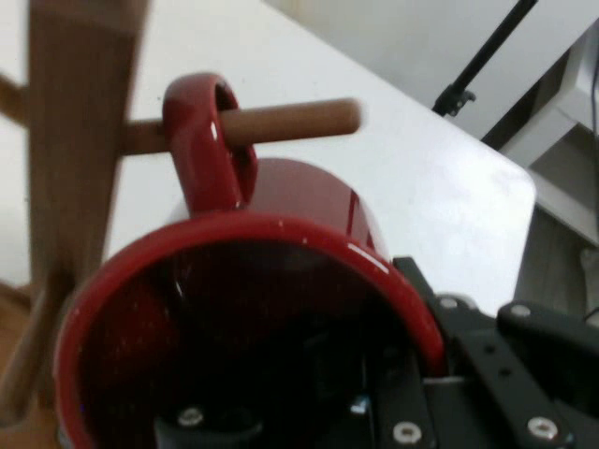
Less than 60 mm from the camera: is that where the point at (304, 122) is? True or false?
False.
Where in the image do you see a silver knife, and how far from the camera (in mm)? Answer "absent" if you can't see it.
absent
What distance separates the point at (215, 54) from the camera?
552 mm.
